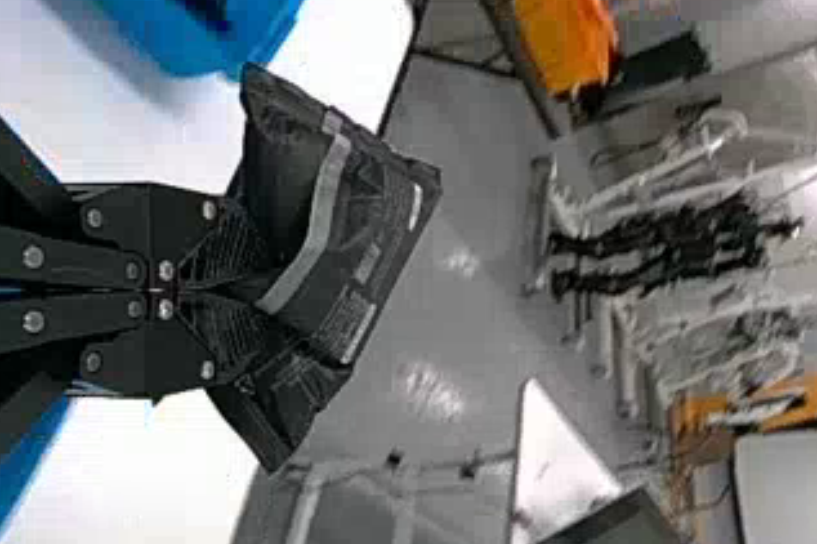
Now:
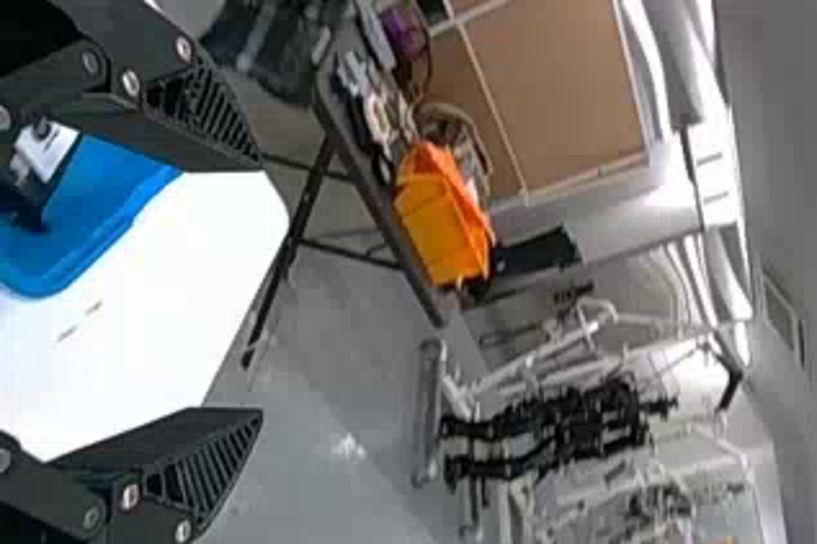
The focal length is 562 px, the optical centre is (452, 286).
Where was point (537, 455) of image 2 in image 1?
[644, 272]
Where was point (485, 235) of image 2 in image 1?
[606, 38]
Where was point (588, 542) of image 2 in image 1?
[688, 357]
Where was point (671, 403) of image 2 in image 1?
[794, 226]
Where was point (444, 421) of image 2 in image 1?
[552, 238]
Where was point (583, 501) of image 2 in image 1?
[686, 321]
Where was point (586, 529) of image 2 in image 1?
[686, 346]
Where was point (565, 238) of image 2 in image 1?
[695, 44]
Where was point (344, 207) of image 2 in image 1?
[457, 14]
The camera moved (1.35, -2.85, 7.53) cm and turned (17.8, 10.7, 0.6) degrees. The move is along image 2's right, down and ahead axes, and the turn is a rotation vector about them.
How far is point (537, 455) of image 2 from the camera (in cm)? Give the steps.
Same point in image 1: (644, 272)
Lens distortion: small
Corrected for the turn = (644, 272) rotated by (-17.8, -10.7, -0.6) degrees = (538, 447)
Disparity in y = 447 - 455 = -8 px, too small to triangulate
Estimated depth ≈ 319.2 cm
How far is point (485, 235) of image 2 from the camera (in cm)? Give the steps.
Same point in image 1: (606, 38)
Lens distortion: small
Corrected for the turn = (606, 38) rotated by (-17.8, -10.7, -0.6) degrees = (488, 231)
Disparity in y = 231 - 235 = -4 px, too small to triangulate
Estimated depth ≈ 159.2 cm
